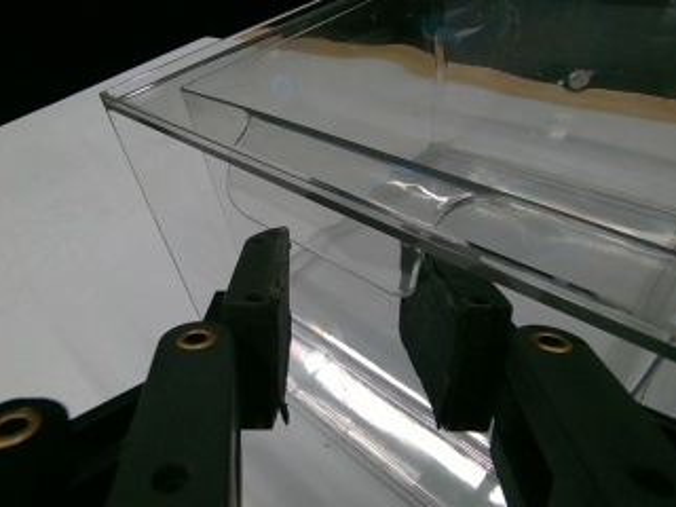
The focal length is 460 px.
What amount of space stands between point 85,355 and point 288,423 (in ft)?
0.346

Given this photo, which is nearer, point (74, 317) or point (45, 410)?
point (45, 410)

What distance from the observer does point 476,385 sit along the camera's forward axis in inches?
2.99

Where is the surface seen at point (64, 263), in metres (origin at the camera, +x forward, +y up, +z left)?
(0.256, -0.006, 0.159)

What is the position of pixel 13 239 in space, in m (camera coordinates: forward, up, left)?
(0.279, 0.009, 0.207)

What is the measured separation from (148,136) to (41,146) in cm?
32.0

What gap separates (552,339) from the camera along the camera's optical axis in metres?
0.068

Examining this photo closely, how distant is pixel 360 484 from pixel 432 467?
0.082ft

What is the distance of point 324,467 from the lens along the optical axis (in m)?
0.160

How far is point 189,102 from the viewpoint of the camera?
14.7 centimetres

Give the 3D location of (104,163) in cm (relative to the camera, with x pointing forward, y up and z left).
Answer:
(34.0, 6.9, 17.9)

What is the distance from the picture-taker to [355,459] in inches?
6.35

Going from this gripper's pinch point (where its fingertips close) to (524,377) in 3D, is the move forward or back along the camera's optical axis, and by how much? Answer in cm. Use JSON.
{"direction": "back", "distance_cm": 4.8}

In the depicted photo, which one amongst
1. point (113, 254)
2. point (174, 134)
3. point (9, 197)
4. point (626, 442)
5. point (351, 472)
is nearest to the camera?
point (626, 442)

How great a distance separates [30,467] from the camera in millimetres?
50

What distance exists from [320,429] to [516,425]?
0.369 ft

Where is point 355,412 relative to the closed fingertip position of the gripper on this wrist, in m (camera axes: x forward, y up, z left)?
(0.061, -0.054, -0.005)

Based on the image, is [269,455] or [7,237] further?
[7,237]

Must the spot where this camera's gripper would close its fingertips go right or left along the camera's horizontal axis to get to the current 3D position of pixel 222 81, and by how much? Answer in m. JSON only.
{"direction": "left", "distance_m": 0.042}

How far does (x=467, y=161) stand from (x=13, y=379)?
0.887 ft

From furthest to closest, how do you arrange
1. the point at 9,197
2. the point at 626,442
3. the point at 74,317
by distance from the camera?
the point at 9,197
the point at 74,317
the point at 626,442

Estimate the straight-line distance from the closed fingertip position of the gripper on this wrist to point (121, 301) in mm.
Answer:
164

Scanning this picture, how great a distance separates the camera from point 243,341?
75 mm

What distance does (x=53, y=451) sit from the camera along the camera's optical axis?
0.173 feet

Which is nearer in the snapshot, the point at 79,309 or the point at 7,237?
the point at 79,309

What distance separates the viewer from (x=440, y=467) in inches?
6.18
